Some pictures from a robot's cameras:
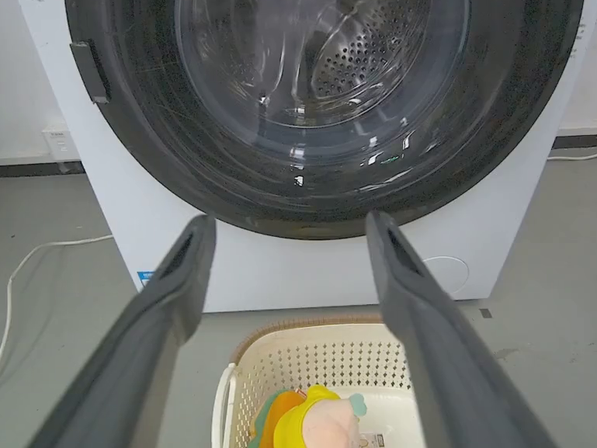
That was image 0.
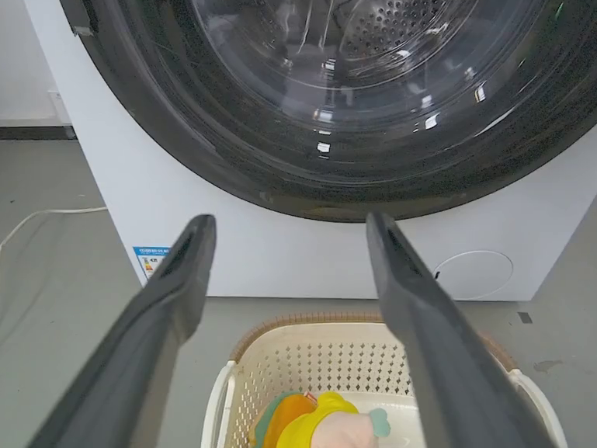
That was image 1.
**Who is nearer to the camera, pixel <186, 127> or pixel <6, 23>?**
Pretty sure it's pixel <186, 127>.

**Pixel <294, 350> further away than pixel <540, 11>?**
Yes.

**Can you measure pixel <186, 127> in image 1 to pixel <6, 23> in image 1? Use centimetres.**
Estimated: 87.4 centimeters.

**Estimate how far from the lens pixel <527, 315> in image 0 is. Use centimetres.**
Roughly 68.1 centimeters.

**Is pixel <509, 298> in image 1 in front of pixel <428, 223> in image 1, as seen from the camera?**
No.

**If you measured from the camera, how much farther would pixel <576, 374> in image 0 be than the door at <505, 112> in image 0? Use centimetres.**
20.0 centimeters behind.

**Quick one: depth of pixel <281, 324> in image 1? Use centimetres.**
Estimated at 42.3 centimeters.

